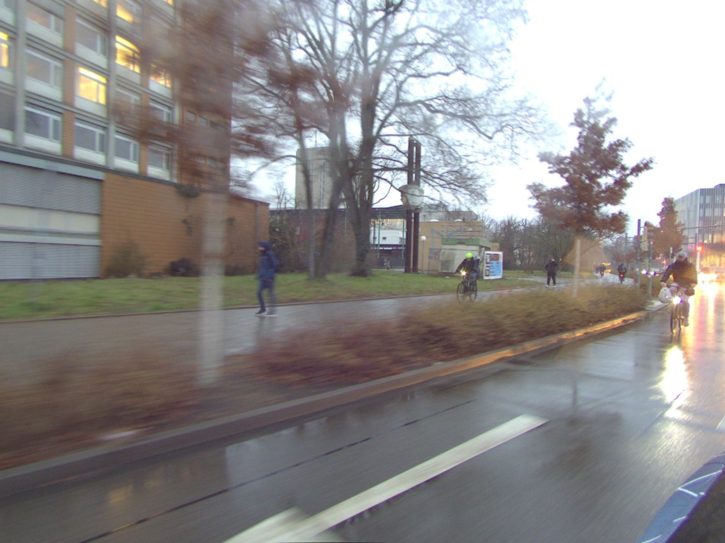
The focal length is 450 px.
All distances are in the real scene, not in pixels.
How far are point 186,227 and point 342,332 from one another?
65.6ft

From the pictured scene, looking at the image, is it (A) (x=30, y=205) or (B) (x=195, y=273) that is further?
(B) (x=195, y=273)

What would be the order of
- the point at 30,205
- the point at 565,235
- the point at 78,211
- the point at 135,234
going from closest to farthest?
the point at 30,205, the point at 78,211, the point at 135,234, the point at 565,235

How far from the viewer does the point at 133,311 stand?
9.76 m

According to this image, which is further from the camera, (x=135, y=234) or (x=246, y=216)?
(x=246, y=216)

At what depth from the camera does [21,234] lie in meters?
16.6

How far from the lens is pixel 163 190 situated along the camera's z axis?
22.6 meters

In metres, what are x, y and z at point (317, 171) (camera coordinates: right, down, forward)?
(-1.52, -3.20, 14.87)

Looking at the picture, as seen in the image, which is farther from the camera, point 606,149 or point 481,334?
point 606,149

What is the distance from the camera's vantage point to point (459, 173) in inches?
732

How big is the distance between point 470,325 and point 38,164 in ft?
58.8

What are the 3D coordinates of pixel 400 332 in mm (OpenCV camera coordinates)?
(660, 1044, 8016)

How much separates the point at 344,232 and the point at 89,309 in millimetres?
21524

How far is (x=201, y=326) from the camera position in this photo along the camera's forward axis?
8.56 metres

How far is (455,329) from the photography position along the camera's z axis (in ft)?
24.9

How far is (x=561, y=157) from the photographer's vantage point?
1378 cm

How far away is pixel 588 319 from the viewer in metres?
11.3

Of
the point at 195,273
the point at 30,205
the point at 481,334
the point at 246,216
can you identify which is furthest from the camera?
the point at 246,216

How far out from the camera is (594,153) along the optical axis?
12.9 metres

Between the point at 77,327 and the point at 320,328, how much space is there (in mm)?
4609

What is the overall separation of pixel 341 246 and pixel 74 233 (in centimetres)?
1666

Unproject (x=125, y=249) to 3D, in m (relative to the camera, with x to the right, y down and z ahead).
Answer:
(-10.98, -0.97, 20.12)

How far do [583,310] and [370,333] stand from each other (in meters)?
7.37
